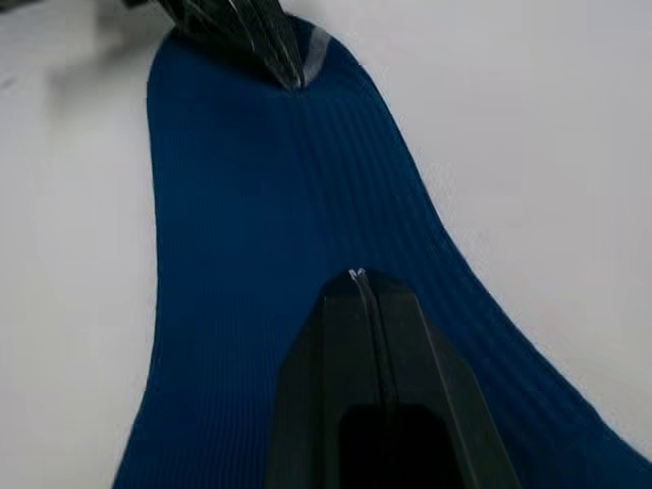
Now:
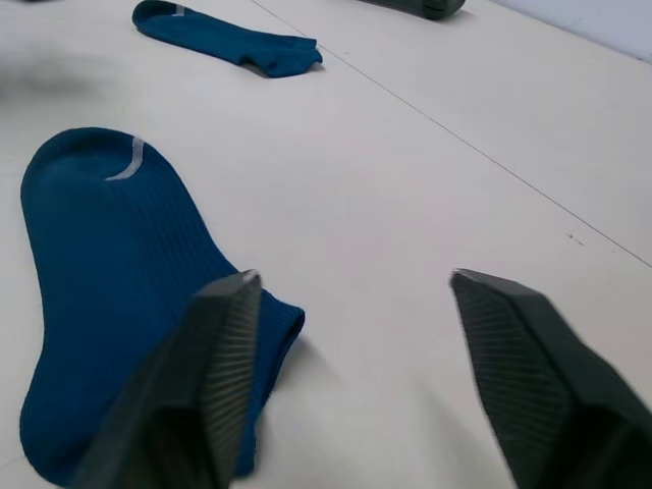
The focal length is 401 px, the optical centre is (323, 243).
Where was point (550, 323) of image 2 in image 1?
on the gripper
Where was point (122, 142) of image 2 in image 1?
[295, 33]
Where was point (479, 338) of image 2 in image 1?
on the gripper
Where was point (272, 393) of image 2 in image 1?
out of view
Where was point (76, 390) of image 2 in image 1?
out of view
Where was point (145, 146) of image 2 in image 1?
[331, 44]
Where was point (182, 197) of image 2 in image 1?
[391, 140]
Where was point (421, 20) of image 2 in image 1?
out of view
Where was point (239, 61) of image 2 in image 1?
out of view
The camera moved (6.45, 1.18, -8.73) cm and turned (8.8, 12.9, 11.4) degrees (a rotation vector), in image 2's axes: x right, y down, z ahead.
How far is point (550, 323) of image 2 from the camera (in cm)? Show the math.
Match in image 1: it moves with the camera, so can't triangulate
Depth ≈ 6.9 cm
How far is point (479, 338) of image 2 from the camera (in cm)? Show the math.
Match in image 1: it moves with the camera, so can't triangulate
Depth ≈ 8.6 cm
